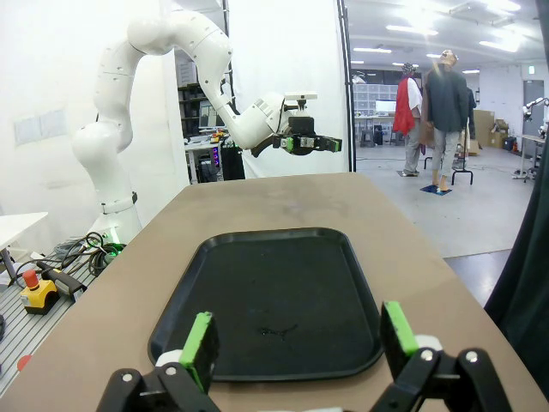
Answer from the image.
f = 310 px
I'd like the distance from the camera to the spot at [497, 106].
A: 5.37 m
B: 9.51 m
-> A: 5.37 m
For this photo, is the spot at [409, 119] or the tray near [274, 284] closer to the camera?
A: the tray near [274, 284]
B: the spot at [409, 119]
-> A: the tray near [274, 284]
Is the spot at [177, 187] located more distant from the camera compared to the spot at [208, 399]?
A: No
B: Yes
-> B: Yes
